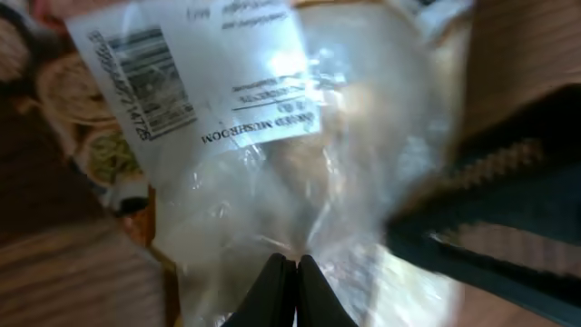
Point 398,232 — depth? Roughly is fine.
11 cm.
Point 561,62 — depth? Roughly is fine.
17 cm.
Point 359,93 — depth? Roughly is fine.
13 cm.
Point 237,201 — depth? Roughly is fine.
12 cm.
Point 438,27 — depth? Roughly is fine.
13 cm.
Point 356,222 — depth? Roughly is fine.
14 cm.
